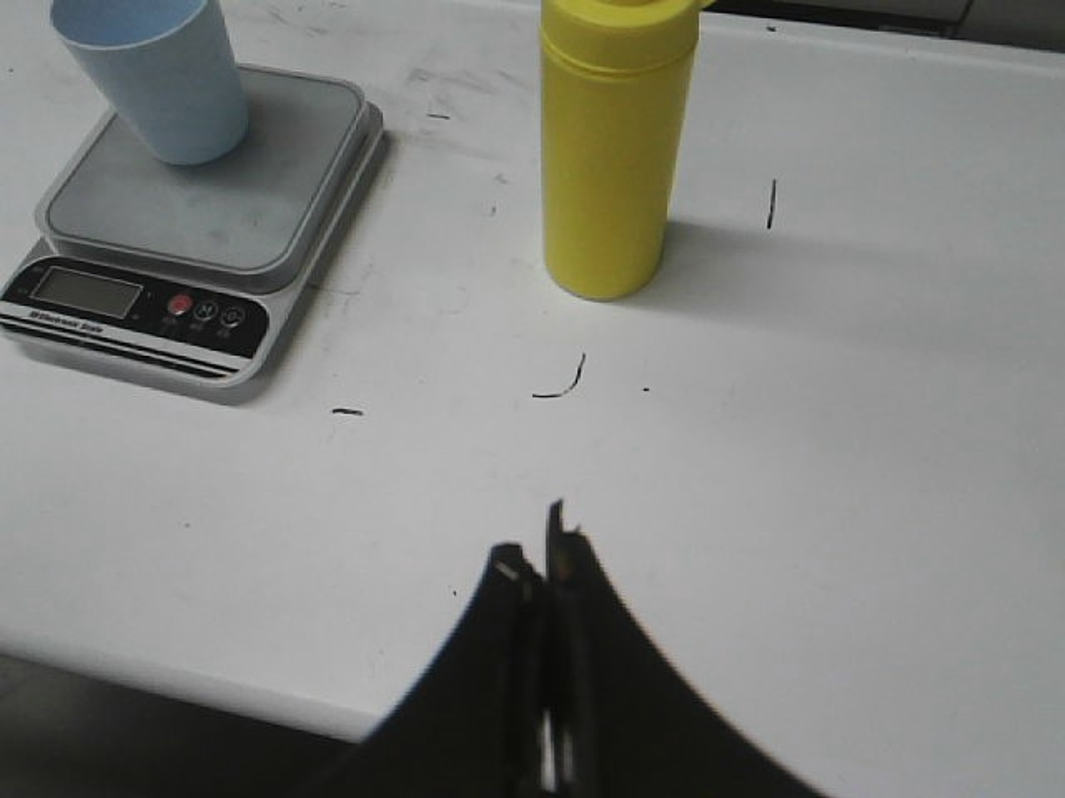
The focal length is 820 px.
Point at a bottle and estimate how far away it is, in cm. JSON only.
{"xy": [616, 57], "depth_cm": 29.6}
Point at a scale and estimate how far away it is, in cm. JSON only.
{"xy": [163, 275], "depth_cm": 42.7}
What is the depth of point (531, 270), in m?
0.449
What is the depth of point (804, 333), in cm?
42.2
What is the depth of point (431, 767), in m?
0.064
